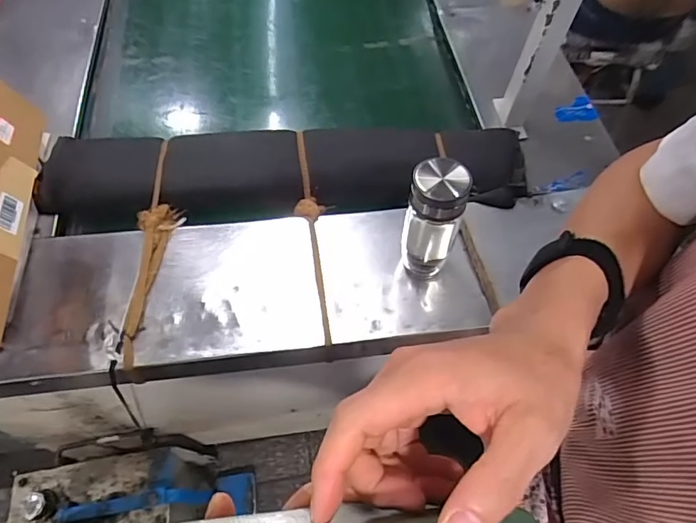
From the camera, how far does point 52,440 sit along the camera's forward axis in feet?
3.504

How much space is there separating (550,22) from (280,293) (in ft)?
1.875

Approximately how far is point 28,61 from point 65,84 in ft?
0.270

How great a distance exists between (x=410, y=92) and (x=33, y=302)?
2.566 ft

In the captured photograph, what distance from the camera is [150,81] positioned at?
1.015 meters

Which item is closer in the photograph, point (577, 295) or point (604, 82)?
point (577, 295)

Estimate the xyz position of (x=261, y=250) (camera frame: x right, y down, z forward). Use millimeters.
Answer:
(-140, -18, 788)

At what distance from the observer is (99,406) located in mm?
922

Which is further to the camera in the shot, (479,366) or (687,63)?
(687,63)

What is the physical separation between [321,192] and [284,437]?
2.392ft

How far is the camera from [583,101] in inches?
37.04

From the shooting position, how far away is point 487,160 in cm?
84.9

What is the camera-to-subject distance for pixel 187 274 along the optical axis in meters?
0.760

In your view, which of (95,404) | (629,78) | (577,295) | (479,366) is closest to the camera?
(479,366)

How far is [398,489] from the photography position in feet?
0.766

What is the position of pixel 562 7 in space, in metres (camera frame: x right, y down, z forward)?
(0.307, -0.364, 0.704)

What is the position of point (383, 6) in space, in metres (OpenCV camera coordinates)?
(0.081, -0.589, 1.135)

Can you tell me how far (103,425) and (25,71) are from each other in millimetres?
777

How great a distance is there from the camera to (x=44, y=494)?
38.47 inches

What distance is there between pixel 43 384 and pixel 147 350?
0.144 meters

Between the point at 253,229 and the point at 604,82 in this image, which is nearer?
the point at 253,229

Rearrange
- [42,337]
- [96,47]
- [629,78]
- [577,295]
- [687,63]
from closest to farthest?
[577,295] → [42,337] → [96,47] → [629,78] → [687,63]

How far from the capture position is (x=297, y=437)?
4.308 ft
